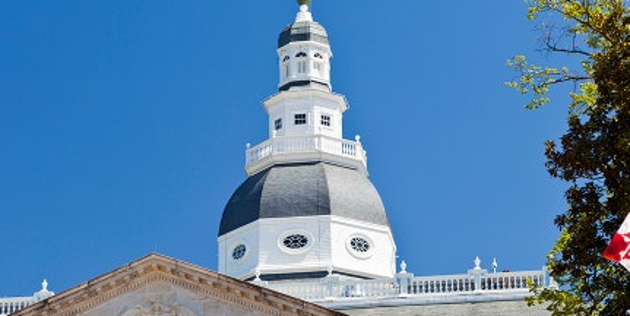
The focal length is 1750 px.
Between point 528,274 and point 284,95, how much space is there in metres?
17.4

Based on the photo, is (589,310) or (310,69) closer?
(589,310)

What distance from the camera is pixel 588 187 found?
129ft

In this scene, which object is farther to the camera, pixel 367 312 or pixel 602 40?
pixel 367 312

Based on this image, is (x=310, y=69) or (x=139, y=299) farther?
(x=310, y=69)

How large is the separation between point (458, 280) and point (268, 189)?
11431 millimetres

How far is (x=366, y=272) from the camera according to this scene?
214 feet

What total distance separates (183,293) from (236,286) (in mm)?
1769

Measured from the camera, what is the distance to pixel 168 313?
4929 cm

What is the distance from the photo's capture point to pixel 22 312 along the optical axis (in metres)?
48.8

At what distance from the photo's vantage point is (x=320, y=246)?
65097 millimetres

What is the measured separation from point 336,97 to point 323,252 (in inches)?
332

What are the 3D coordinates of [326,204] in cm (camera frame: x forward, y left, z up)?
(6580, -44, -173)

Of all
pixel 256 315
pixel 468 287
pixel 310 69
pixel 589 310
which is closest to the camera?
pixel 589 310

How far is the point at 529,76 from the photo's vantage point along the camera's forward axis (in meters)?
42.4

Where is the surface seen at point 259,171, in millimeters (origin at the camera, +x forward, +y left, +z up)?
(68509, 2177, -544)

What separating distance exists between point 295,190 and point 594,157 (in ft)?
94.9

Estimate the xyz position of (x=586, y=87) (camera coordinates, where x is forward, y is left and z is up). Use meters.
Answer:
(43.42, -6.76, 1.76)

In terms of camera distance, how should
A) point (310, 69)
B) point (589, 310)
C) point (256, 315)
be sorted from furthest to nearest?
point (310, 69)
point (256, 315)
point (589, 310)

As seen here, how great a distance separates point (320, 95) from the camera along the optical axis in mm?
70588

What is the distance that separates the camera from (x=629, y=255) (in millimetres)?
29337

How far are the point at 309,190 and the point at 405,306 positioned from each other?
34.0 feet

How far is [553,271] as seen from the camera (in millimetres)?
39266
